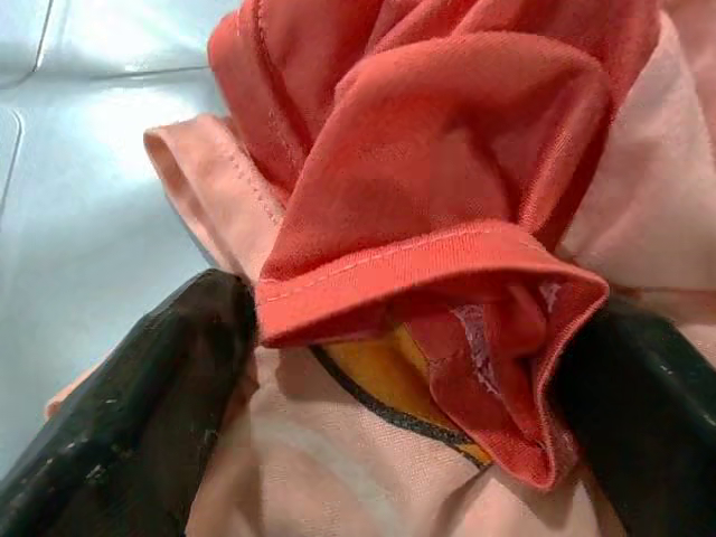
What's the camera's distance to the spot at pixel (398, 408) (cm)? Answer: Roughly 8.9 cm.
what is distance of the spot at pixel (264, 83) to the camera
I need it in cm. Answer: Looks like 9.2 cm.
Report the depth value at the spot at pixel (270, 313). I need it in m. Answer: It's 0.079 m away.
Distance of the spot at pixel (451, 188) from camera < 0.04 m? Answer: no
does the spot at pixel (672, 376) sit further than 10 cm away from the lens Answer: no
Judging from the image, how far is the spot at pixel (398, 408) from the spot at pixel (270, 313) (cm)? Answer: roughly 3.2 cm
